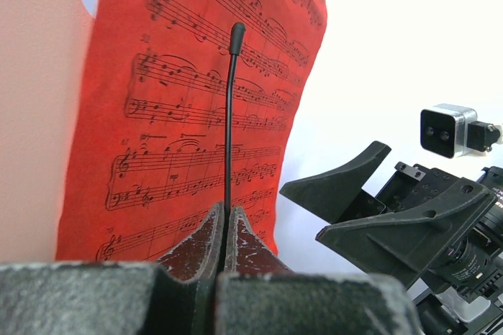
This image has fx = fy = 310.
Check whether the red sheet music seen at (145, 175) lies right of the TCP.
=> Nope
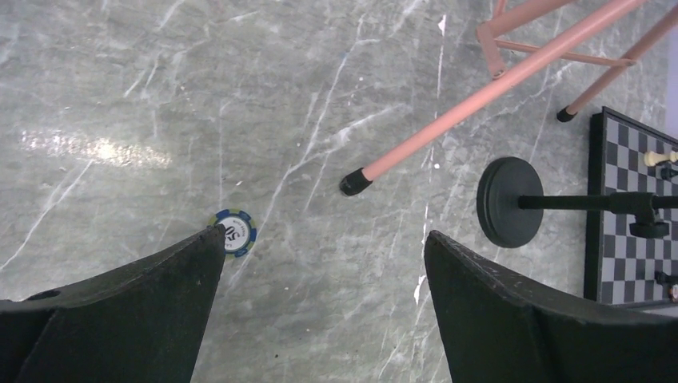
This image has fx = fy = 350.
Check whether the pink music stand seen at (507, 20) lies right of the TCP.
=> Yep
